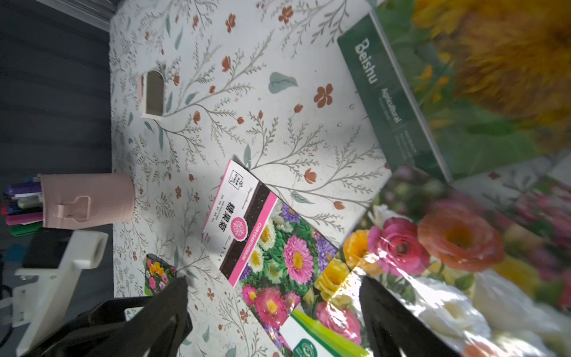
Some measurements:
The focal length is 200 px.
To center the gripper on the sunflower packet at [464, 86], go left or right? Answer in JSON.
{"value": "right"}
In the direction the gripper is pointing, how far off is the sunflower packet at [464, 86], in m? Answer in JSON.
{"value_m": 0.056}
